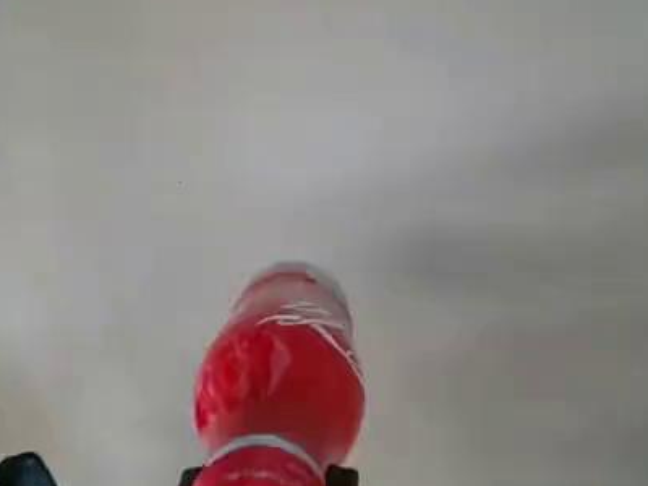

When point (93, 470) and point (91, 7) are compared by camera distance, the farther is point (93, 470).
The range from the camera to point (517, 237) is 18.2 inches.
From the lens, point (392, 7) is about 18.6 inches away.
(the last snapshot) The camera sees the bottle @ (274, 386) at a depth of 6.7 inches.
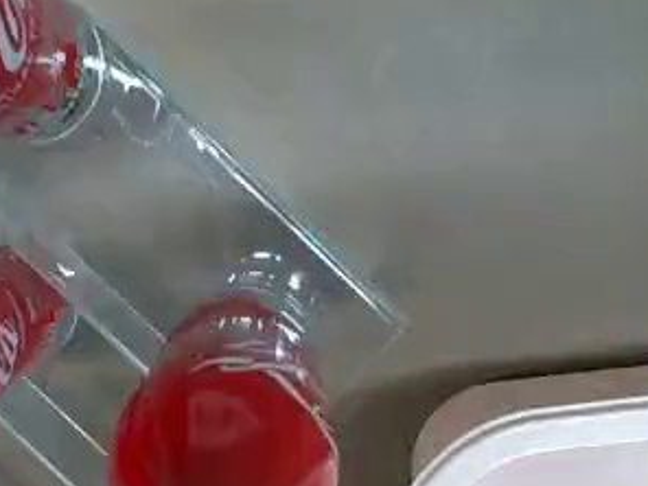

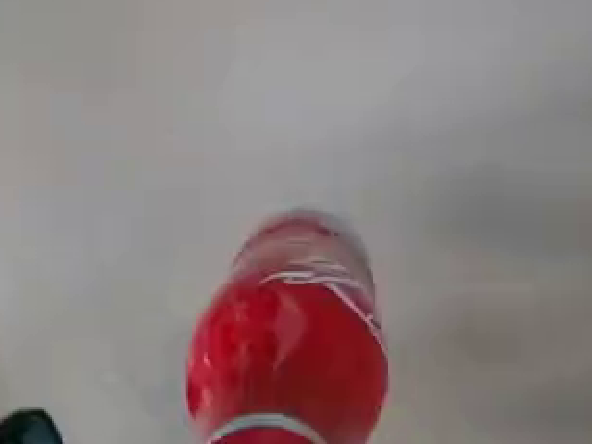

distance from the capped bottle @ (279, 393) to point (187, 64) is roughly 21.0 inches
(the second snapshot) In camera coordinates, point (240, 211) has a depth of 16.9 inches.
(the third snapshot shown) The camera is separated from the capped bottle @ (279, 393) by 6.3 inches.
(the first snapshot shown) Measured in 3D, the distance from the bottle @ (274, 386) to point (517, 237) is 13.1 inches.
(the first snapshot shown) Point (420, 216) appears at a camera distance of 19.9 inches.
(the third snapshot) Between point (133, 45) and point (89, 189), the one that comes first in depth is point (133, 45).
